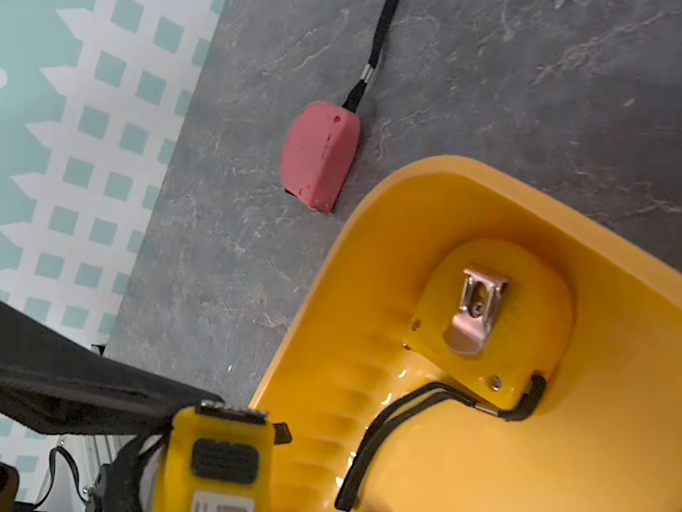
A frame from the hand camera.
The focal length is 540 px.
Input: Along the viewing direction, how far away is the spot at x=652, y=339 (mm)?
Output: 188 mm
Input: Can you measure the spot at x=491, y=350 to the spot at x=652, y=339 (mm)?
Output: 50 mm
Input: Is the spot at x=491, y=350 less than 500 mm out from the lens?
Output: Yes
Input: How far from the camera would you say the spot at x=175, y=138 is (mm)?
Output: 673 mm
Input: So how far away from us is the spot at x=161, y=297 in this picture (mm)?
Output: 546 mm
Input: Any idea how far the spot at x=283, y=393 is from the spot at x=591, y=10 (mm)?
Output: 200 mm
Input: Find the depth of the spot at x=283, y=393. [mm]
Output: 244 mm
